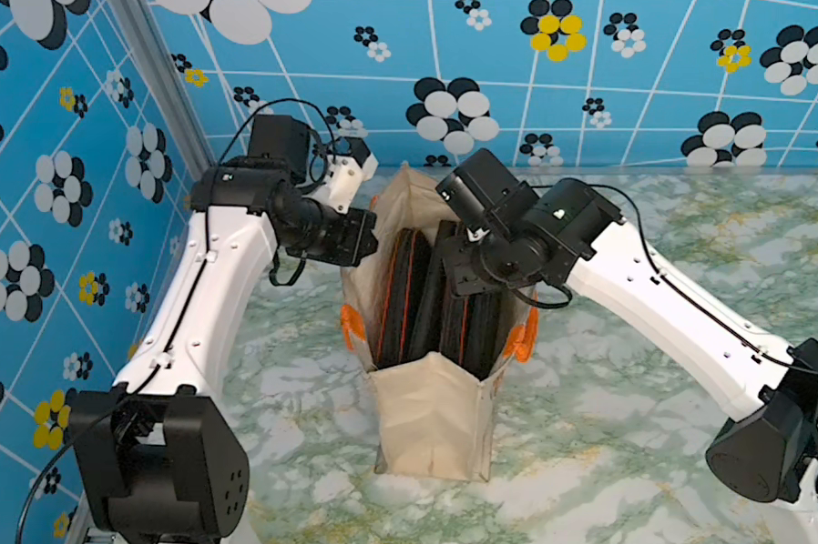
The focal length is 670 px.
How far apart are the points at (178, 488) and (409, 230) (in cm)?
51.6
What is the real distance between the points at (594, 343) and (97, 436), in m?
0.705
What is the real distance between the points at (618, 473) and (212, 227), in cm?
60.9
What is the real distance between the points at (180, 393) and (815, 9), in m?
1.001
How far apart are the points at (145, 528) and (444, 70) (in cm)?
81.6
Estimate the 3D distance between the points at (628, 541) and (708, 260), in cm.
47.2
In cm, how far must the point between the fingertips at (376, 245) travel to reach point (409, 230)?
9.0
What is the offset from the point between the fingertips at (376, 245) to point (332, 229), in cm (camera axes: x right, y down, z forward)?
-3.0, -1.9, -11.7
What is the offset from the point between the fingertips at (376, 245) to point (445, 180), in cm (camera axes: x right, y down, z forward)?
10.1, -6.5, -22.3
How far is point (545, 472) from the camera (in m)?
0.882
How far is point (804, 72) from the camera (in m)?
1.104
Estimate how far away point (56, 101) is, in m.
0.858
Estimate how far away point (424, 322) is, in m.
0.835
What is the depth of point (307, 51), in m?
1.075
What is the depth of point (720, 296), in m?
1.057
